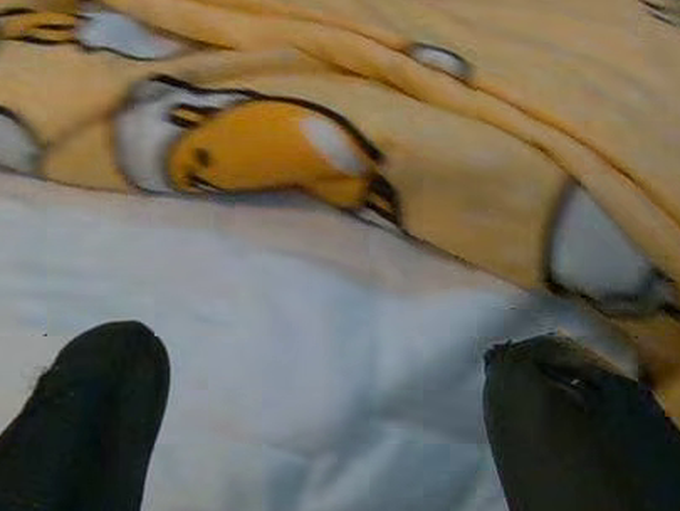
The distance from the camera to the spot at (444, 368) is thirty-six centimetres.
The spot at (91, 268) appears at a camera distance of thirty-seven centimetres.
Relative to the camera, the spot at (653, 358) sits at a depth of forty centimetres.
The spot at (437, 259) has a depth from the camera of thirty-eight centimetres.
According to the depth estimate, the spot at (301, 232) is thirty-eight centimetres from the camera.
